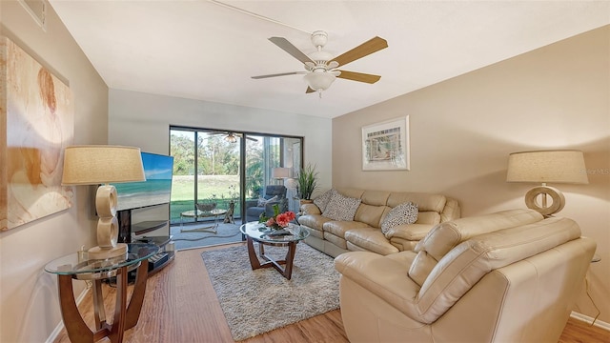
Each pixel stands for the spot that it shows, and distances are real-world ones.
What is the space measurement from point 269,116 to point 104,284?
138 inches

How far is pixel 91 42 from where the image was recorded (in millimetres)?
2291

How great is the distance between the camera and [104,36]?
2193 millimetres

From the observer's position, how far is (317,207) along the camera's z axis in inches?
178

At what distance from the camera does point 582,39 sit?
2.15 m

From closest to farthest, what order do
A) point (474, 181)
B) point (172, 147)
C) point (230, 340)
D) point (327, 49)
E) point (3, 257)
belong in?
point (3, 257), point (230, 340), point (327, 49), point (474, 181), point (172, 147)

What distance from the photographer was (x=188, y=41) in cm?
227

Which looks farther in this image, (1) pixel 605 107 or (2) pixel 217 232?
(2) pixel 217 232

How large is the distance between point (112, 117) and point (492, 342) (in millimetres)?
4683

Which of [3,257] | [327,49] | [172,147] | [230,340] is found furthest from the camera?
[172,147]

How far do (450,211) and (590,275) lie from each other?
1226mm

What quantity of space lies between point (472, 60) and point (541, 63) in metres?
0.60

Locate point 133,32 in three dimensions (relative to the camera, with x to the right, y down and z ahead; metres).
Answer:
(-1.54, -1.25, 2.13)

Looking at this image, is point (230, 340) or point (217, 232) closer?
point (230, 340)

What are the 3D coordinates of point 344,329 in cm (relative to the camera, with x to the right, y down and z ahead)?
(31, 126, 189)

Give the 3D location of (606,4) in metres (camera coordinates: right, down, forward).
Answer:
(2.28, -1.26, 1.79)

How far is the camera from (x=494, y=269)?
1022 mm

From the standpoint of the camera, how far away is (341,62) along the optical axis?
204cm

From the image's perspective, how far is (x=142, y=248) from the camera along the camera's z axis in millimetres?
1973

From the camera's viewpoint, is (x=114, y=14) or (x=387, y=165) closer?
(x=114, y=14)

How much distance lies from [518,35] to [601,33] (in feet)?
2.05

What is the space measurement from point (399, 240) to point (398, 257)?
0.96 metres

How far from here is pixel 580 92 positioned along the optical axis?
2172 mm
